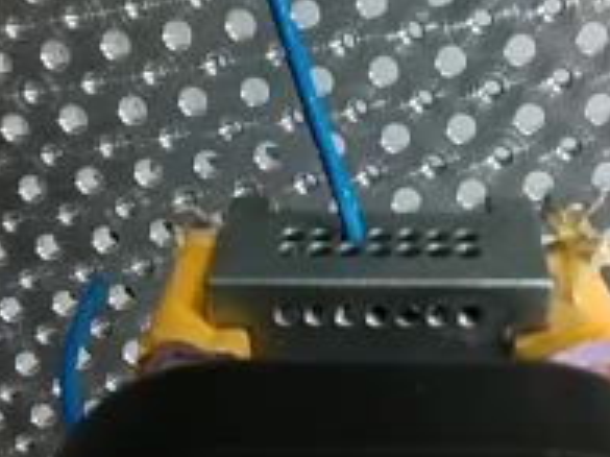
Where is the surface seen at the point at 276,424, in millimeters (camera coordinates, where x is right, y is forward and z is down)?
(-2, 85, 18)

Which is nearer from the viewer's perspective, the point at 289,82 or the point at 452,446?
the point at 452,446

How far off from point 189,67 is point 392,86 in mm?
63

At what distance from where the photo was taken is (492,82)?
0.283 meters

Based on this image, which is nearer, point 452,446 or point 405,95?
point 452,446

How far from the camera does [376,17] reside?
28.0 cm

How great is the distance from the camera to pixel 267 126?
293 millimetres

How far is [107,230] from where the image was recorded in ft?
1.039

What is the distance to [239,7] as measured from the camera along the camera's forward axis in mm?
283

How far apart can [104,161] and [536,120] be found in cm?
13.7

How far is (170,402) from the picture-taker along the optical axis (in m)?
0.089

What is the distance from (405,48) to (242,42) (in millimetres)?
49

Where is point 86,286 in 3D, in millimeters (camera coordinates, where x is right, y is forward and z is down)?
(-73, 323, 19)

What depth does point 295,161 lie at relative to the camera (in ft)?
0.965

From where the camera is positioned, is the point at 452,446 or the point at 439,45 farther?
the point at 439,45

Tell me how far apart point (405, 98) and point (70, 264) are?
125mm

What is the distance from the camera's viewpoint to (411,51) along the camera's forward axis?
28.1cm

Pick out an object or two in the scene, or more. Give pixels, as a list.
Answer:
- grey connector [380,267]
- blue cable [292,42]
